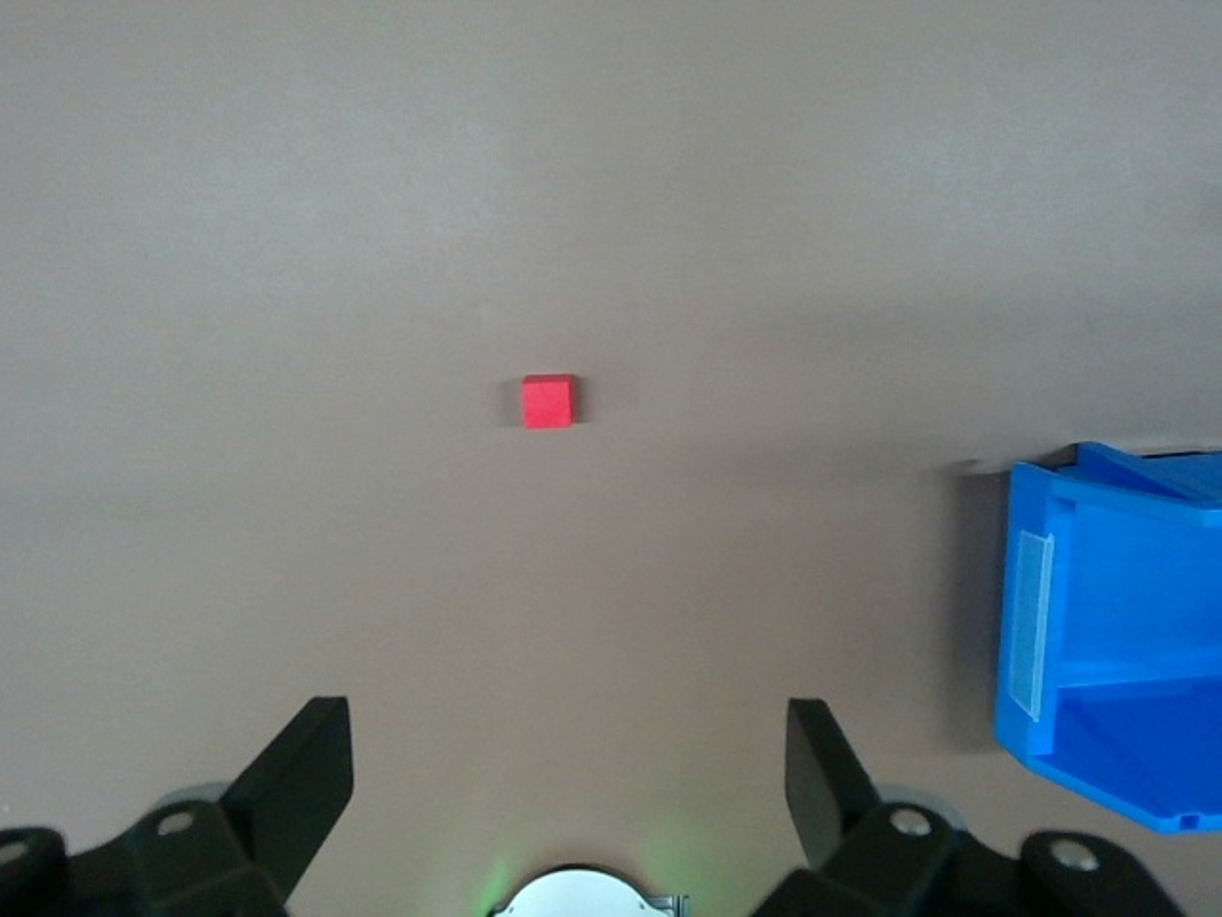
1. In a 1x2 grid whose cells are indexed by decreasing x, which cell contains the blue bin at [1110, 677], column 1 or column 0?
column 0
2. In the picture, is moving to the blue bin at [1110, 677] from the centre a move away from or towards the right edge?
towards
